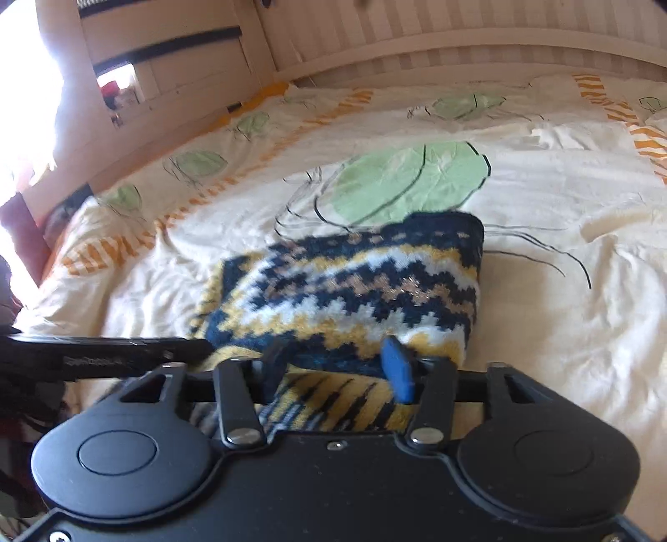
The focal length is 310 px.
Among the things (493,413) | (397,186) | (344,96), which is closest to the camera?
(493,413)

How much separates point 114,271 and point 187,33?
1139 millimetres

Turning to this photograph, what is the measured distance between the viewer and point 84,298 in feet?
1.05

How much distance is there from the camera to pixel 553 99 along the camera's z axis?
60.7 cm

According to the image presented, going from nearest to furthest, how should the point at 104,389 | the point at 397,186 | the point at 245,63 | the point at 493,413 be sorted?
the point at 493,413 < the point at 104,389 < the point at 397,186 < the point at 245,63

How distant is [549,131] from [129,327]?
67.9cm

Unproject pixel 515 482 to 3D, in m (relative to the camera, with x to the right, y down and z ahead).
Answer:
(0.031, 0.037, 0.038)

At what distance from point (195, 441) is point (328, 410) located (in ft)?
0.23

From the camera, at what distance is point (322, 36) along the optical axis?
3.618ft

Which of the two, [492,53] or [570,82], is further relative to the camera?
[492,53]

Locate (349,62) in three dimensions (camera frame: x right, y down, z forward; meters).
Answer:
(0.053, -0.900, 1.117)

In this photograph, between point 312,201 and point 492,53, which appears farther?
point 492,53

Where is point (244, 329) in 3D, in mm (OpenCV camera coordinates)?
(-58, 36, 185)

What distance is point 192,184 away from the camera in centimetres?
73.0

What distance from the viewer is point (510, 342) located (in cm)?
15.9

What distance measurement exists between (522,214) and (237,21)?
60.15 inches

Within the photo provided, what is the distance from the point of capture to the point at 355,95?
3.421 feet

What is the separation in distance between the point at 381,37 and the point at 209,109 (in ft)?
2.54

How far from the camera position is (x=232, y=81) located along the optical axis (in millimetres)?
1150

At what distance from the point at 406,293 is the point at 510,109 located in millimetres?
685

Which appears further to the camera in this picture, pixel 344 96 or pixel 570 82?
pixel 344 96

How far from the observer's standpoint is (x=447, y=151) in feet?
1.42

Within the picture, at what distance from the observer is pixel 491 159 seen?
1.257ft
